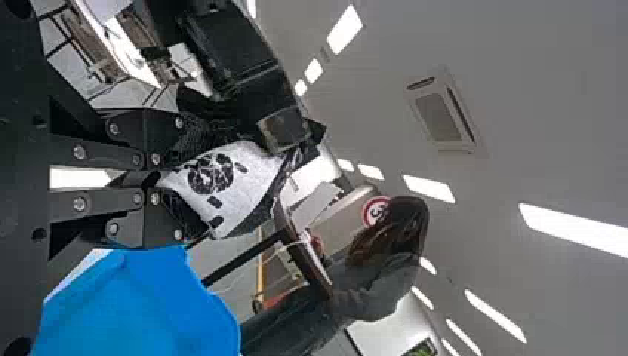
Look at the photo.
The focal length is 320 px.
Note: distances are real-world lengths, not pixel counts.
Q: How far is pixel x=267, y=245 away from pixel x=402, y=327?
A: roughly 8.57 m
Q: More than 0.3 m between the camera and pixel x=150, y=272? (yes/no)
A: Yes
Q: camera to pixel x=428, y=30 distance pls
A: Maybe 2.82 m.
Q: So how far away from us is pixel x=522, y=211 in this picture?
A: About 2.97 m.
